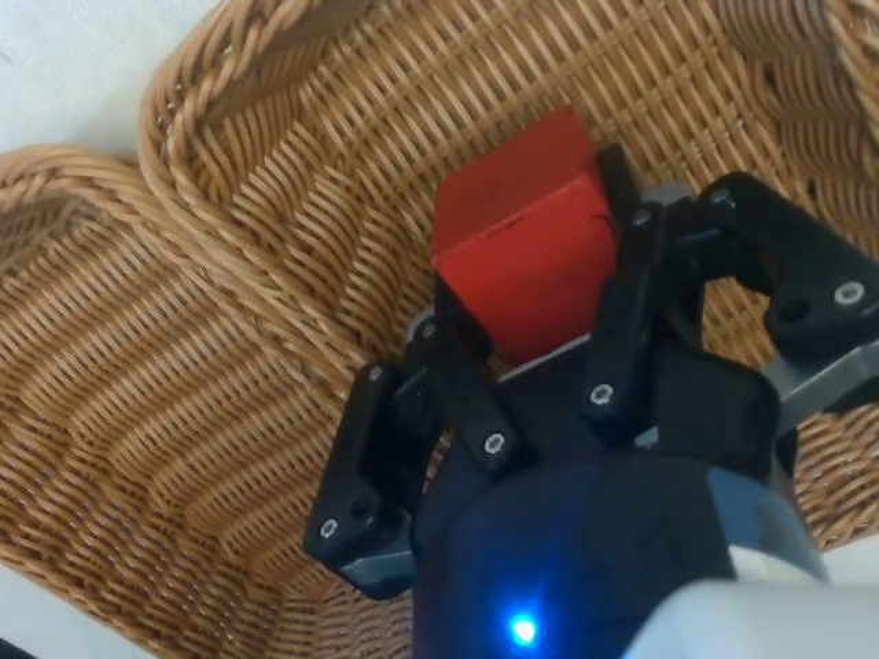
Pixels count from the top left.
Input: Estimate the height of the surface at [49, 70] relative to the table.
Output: Its height is 0.0 centimetres.
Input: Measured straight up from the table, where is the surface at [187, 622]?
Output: Its height is 4.4 centimetres.
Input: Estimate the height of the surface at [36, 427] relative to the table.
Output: It's 1.6 centimetres up.
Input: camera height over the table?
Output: The camera is at 27.6 centimetres.
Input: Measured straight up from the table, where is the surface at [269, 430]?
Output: Its height is 0.0 centimetres.
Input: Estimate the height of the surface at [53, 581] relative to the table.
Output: Its height is 6.1 centimetres.
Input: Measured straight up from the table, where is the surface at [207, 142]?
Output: It's 5.5 centimetres up.
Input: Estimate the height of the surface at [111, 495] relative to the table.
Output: Its height is 1.9 centimetres.
